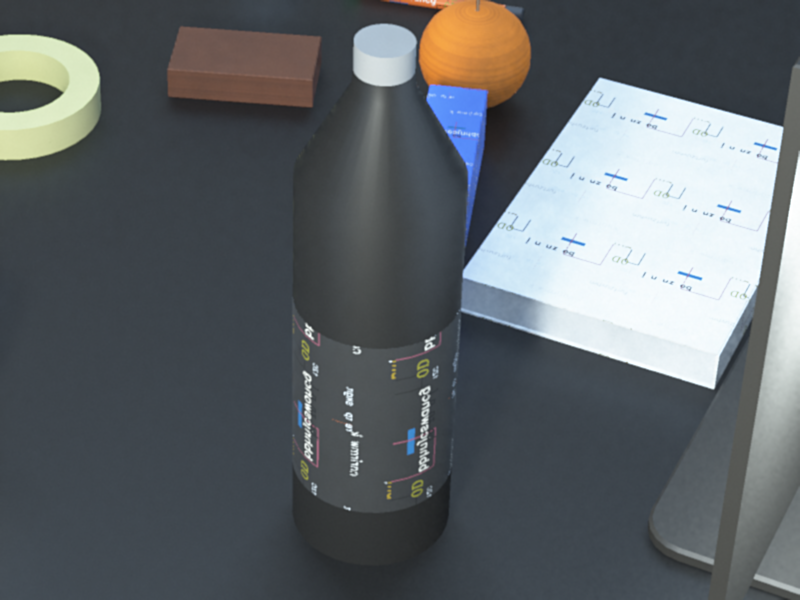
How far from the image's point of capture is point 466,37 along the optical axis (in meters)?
1.602

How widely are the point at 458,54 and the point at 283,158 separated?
13.7 cm

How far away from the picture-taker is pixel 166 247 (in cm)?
151.7

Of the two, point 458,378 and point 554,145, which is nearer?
point 458,378

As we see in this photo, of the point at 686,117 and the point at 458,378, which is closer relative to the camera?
the point at 458,378

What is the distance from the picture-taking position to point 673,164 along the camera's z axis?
1558 millimetres

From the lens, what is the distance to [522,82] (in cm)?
163.3

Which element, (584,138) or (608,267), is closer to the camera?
(608,267)

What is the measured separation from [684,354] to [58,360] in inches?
14.75

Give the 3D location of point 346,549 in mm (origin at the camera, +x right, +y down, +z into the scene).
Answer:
(-29, 136, 1298)

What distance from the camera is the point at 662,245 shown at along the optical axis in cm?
149.0

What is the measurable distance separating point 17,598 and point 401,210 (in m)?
0.313

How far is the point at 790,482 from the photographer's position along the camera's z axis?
117.2 cm

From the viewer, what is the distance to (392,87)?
1.141 meters

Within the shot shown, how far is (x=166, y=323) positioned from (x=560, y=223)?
0.256m

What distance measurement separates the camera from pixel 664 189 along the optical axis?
1536mm

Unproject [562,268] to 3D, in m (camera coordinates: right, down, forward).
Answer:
(0.100, -0.019, 1.469)

